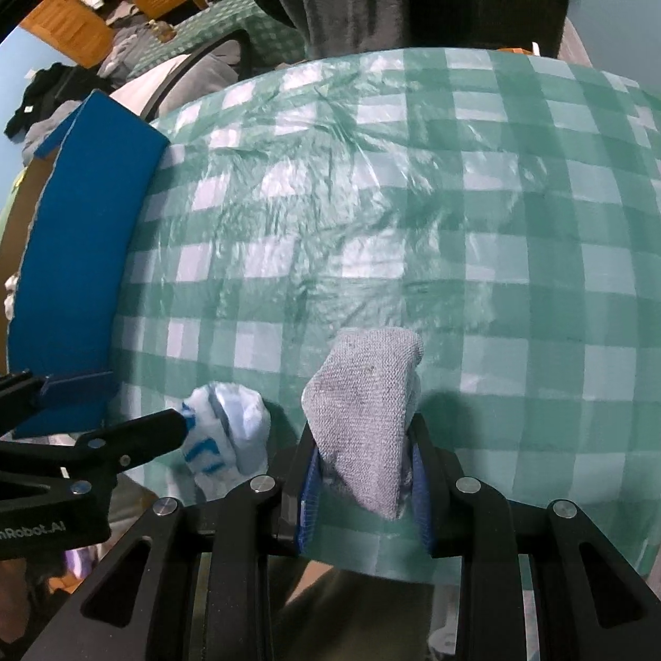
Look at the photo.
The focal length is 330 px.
the grey sock at (359, 402) overall length - 0.06 metres
